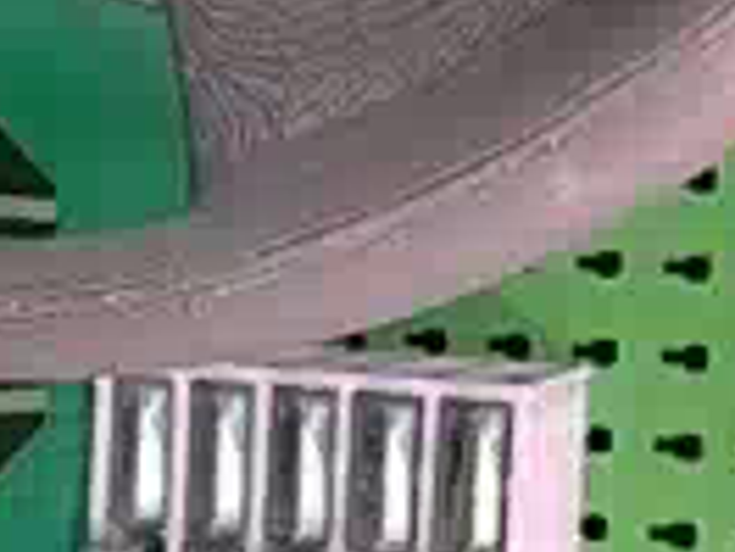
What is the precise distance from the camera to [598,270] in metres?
0.687

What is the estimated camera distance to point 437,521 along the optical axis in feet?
1.781

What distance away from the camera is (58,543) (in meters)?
0.600

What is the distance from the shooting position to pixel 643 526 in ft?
2.168

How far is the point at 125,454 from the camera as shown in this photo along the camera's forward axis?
0.603 meters

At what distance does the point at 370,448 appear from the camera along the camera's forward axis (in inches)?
22.00

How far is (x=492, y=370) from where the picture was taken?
62.2 centimetres

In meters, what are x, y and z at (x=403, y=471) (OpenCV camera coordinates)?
(0.018, 0.088, 0.545)

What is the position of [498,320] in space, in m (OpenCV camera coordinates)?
(0.077, 0.026, 0.692)

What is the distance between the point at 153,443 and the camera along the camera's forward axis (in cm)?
59.6

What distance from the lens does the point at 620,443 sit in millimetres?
666
